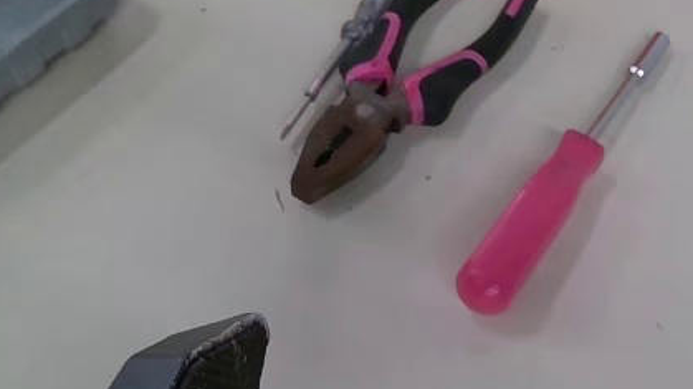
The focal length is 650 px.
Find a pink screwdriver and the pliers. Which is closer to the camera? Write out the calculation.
Pink screwdriver: pixel (503, 262), depth ≈ 21.5 cm
Pliers: pixel (377, 106), depth ≈ 24.6 cm
Depths: 21.5 < 24.6
Closer: pink screwdriver
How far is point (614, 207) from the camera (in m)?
0.25
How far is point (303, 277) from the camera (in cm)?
22.4
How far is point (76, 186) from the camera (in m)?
0.23
